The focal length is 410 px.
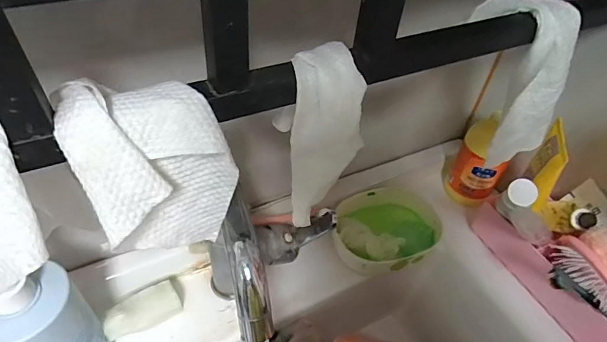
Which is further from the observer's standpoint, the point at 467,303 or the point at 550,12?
the point at 467,303

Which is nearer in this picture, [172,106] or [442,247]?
[172,106]

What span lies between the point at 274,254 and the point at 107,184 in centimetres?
25.7

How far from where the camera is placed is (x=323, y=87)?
0.803 ft

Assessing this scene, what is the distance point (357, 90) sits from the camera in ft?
0.801

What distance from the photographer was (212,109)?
0.731 ft

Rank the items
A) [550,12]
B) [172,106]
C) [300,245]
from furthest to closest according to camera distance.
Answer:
[300,245]
[550,12]
[172,106]

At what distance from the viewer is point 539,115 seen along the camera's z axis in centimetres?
36.2

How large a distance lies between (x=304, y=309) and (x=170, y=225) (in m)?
0.264

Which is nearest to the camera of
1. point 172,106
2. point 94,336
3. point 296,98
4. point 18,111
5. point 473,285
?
point 18,111

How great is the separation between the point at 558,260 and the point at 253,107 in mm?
370

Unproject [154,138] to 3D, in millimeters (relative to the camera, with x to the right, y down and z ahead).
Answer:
(-78, -17, 215)

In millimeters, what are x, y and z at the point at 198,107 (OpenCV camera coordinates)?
(-56, -34, 217)

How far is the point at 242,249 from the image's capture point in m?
0.282

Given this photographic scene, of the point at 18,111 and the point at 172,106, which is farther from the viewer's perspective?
the point at 172,106

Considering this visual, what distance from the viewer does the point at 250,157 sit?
418mm

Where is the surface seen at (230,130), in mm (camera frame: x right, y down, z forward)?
(-73, -40, 407)

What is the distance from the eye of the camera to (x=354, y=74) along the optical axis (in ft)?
0.807

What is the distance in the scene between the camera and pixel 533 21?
0.319 metres

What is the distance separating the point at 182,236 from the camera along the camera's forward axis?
0.836 ft

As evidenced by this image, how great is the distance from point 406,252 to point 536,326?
163mm

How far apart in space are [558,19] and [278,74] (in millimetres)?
231
